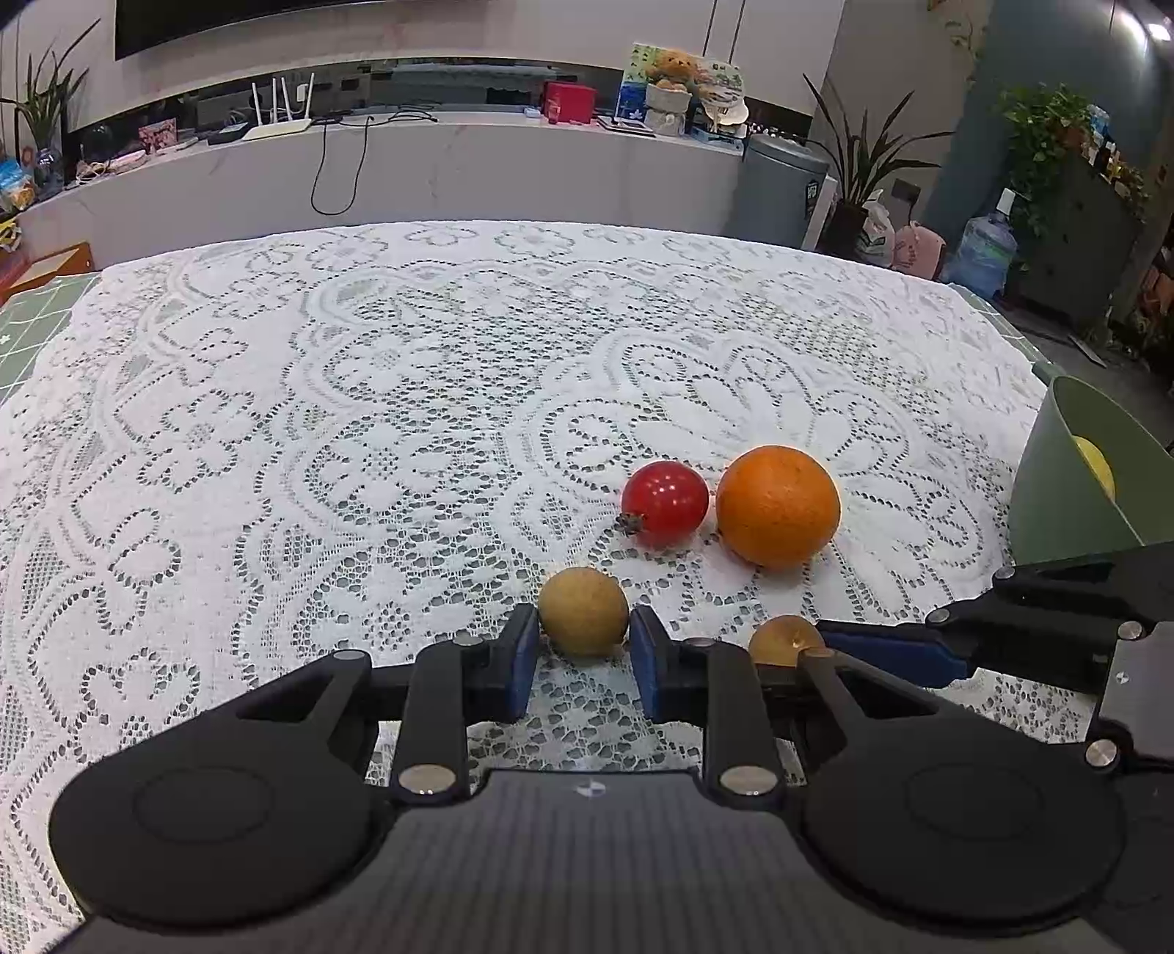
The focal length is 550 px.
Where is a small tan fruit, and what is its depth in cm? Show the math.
Pixel: (584, 612)
Edge pixels: (583, 566), (583, 659)
Apparent size = 659 - 566 = 93 px
Real size ≈ 2.7 cm
Depth = focal length * real size / apparent size = 550 * 2.7 / 93 = 16.0 cm
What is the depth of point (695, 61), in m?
1.360
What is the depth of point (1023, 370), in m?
0.428
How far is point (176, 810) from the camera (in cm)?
4.1
